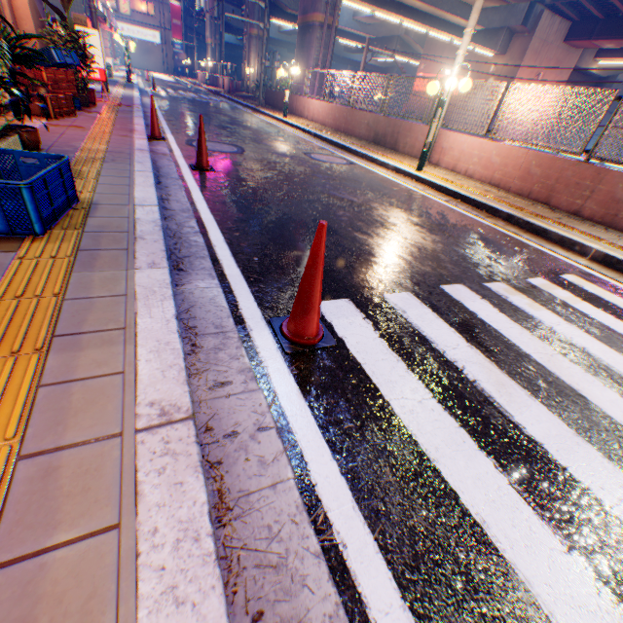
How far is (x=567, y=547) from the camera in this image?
139 cm

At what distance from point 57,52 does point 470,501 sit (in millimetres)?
9761

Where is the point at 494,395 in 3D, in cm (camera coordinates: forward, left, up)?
(211, -124, -57)

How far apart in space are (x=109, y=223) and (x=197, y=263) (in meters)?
0.84

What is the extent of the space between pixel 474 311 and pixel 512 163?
22.8 ft

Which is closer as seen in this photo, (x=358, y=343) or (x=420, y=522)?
(x=420, y=522)

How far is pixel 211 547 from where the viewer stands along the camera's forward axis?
1.00 meters

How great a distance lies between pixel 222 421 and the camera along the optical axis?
1596mm

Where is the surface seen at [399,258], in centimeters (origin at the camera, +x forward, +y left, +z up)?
(382, -108, 65)

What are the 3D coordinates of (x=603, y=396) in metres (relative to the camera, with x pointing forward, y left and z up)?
(2.30, -2.15, -0.63)

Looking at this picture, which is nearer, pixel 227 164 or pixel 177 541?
pixel 177 541

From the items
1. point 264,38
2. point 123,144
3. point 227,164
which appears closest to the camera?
point 123,144

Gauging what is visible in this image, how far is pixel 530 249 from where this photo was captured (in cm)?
505

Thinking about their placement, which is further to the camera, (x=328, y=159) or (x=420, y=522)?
(x=328, y=159)

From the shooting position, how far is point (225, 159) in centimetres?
678

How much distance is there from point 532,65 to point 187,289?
3505 cm

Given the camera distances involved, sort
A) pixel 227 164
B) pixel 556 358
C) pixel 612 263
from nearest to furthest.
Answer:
1. pixel 556 358
2. pixel 612 263
3. pixel 227 164

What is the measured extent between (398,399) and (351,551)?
0.89 m

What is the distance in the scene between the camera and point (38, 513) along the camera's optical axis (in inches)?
39.4

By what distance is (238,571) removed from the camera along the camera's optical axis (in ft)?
3.66

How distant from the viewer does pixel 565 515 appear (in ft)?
4.95

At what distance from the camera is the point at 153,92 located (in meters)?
18.2

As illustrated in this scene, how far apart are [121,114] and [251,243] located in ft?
25.2
